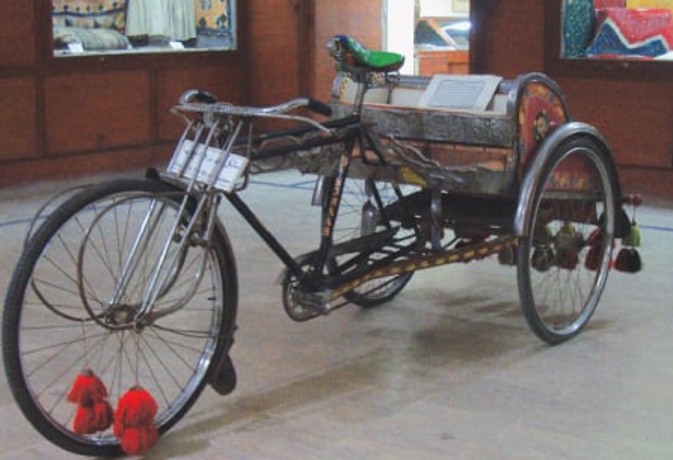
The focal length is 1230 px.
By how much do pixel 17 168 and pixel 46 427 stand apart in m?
4.44

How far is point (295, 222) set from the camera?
243 inches

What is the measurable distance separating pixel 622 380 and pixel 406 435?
816mm

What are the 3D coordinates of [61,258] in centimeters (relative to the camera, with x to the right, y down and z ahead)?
(-121, 13, 538)

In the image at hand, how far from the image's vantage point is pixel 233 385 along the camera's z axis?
10.5 ft

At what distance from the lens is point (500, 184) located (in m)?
3.89

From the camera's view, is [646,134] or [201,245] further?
[646,134]

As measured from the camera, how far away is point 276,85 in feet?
27.5

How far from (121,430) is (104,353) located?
95 cm

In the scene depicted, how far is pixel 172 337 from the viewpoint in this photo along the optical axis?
13.3 feet

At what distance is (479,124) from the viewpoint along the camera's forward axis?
389 cm

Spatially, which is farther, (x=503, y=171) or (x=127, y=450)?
(x=503, y=171)

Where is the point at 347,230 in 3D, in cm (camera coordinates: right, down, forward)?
(4, 0, 466)

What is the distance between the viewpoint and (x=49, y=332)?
13.5ft

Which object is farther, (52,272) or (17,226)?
(17,226)

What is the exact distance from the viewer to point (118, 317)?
9.66 feet

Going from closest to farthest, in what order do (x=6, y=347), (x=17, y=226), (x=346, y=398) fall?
1. (x=6, y=347)
2. (x=346, y=398)
3. (x=17, y=226)

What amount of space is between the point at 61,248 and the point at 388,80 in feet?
7.02

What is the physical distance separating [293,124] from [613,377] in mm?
4597

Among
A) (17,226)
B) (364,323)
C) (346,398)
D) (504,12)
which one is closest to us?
(346,398)

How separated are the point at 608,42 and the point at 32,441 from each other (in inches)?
189

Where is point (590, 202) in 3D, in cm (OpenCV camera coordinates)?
(89, -10, 430)

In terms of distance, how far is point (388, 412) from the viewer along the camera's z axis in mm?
3338
